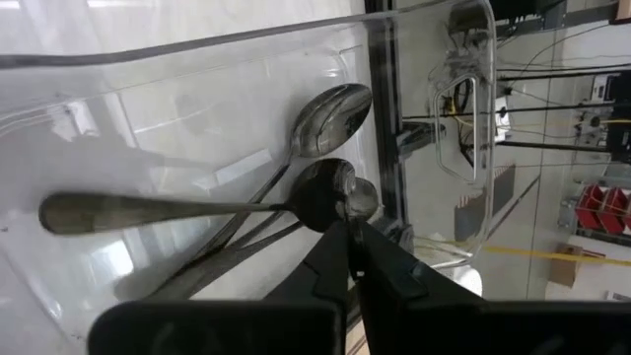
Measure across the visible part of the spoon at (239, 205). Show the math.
Physical size: about 16.9 cm
Opposite edges: (47, 229), (349, 192)
Size in the image = sqrt((349 - 47)^2 + (229 - 192)^2) = 304 px
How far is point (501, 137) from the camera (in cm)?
269.8
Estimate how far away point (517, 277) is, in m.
3.945
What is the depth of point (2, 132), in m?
0.126
